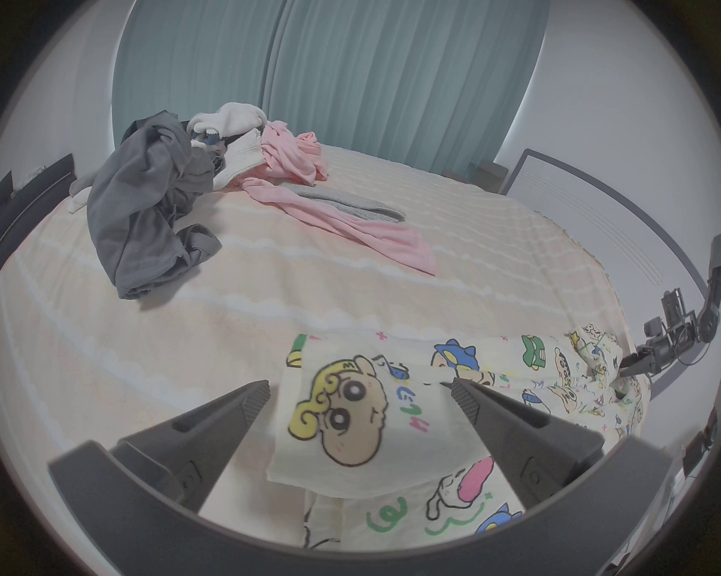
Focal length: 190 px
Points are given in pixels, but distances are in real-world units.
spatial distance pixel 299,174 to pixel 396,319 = 0.279 m.
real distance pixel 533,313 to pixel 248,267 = 0.378 m.
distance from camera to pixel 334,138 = 1.099 m.
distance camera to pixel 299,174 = 0.286 m.
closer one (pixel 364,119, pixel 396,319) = Pixel 396,319.
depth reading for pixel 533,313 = 0.234 m.
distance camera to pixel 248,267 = 0.162 m.
